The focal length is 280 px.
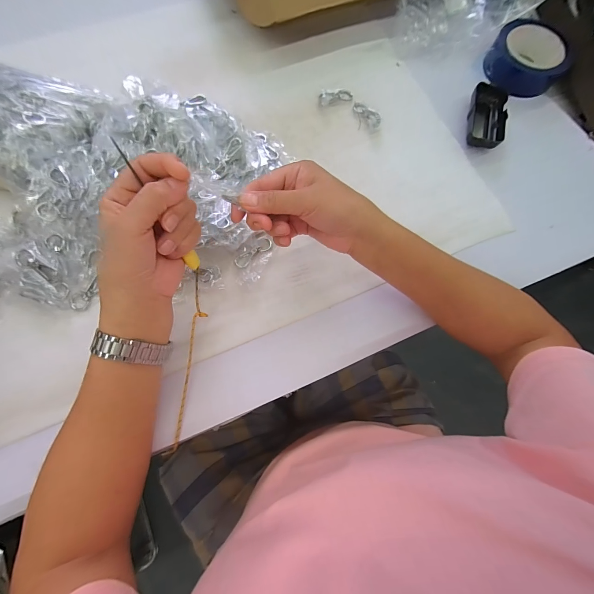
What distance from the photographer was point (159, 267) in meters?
0.274

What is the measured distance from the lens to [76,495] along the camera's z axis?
0.789 ft

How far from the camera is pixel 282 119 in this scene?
433 millimetres

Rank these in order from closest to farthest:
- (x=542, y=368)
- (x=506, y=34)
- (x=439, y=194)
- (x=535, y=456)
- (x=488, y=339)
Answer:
(x=535, y=456) < (x=542, y=368) < (x=488, y=339) < (x=439, y=194) < (x=506, y=34)

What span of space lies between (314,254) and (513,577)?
1.060 feet

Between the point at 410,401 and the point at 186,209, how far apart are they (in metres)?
0.445

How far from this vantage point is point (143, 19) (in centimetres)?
46.4

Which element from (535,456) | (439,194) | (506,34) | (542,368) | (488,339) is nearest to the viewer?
(535,456)

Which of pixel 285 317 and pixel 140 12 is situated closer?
pixel 285 317

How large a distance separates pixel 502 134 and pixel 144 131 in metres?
0.498

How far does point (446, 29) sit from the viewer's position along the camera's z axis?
48.3cm

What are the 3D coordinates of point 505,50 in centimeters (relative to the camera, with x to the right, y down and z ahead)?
(32.7, -38.7, 44.2)

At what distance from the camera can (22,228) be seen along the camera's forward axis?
1.189ft

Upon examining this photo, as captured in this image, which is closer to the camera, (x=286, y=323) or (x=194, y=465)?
(x=286, y=323)

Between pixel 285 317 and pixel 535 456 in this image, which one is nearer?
pixel 535 456

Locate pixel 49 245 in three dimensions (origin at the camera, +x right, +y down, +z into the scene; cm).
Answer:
(-30.8, -6.4, 35.0)

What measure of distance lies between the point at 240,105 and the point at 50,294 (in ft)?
1.229

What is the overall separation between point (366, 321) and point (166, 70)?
500 mm

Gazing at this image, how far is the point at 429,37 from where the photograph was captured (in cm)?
46.2

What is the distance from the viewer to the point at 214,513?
0.407 meters

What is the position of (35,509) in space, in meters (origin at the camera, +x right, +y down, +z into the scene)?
(-0.226, 0.183, 0.243)

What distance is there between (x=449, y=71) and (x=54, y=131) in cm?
60.2

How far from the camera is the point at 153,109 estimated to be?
33.4 centimetres
